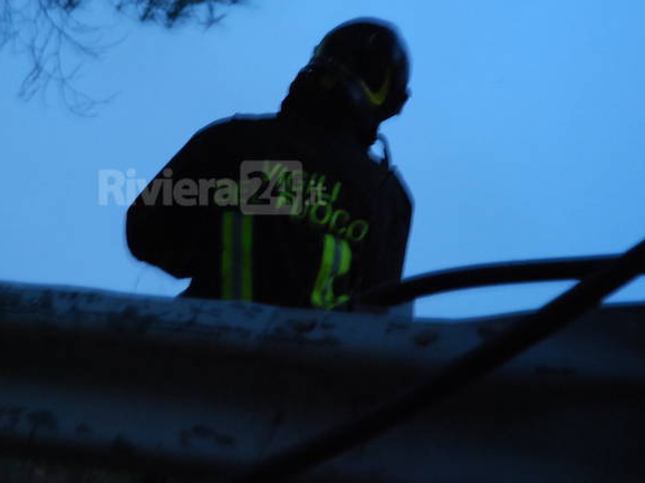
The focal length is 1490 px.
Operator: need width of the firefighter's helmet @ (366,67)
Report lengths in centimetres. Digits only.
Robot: 27.0
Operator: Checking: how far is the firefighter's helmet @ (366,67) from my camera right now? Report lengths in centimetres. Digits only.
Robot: 383.1
